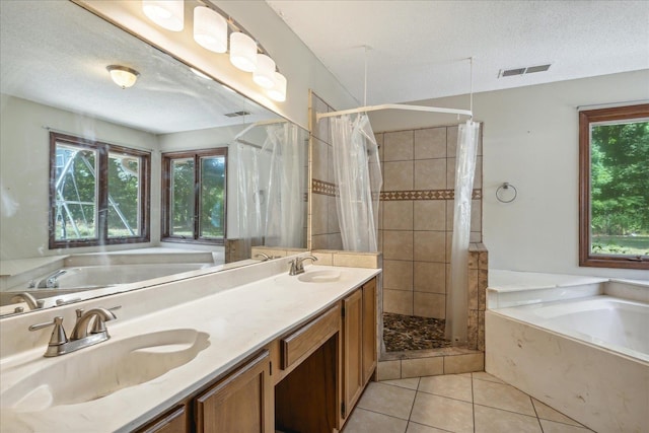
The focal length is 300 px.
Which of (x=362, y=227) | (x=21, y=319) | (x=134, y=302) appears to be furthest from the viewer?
(x=362, y=227)

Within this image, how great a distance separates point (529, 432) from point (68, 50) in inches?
103

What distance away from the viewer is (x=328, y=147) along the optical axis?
251 centimetres

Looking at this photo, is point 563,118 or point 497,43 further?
point 563,118

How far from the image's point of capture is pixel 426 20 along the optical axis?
1.93 m

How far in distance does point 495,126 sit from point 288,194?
2297mm

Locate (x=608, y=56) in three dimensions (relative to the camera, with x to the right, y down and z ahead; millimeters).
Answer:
(2227, -1255, 2350)

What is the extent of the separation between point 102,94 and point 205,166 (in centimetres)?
49

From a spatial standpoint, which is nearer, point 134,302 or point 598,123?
point 134,302

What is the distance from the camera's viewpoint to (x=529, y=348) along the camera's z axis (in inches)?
77.1

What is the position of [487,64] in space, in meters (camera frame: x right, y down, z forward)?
(1.35, -1.26, 2.48)

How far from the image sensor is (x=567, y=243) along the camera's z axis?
2834 mm

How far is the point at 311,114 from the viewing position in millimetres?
2330

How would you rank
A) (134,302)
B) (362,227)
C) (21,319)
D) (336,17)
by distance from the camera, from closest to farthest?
(21,319) → (134,302) → (336,17) → (362,227)

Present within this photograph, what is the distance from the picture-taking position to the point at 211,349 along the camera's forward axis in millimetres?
828

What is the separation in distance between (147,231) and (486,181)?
302 centimetres

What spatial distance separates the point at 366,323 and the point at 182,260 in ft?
3.71

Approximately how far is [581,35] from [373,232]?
1990mm

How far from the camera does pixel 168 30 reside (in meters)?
1.21

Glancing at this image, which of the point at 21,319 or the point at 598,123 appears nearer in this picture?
the point at 21,319

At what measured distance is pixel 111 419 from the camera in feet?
1.76

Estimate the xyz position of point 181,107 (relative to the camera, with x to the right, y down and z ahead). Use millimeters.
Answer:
(-620, -469, 1297)

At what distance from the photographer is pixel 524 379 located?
78.2 inches
